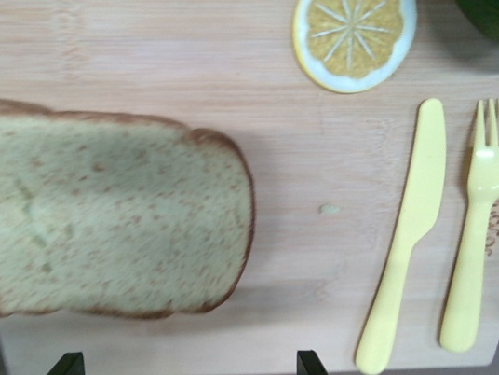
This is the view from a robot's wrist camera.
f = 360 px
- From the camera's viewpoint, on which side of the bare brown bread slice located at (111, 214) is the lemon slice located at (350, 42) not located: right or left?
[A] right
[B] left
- B
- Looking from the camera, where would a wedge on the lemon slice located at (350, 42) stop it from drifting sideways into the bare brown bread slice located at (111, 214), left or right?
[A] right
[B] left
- B
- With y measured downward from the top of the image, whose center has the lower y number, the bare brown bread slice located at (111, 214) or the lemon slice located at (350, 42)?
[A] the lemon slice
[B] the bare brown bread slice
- A
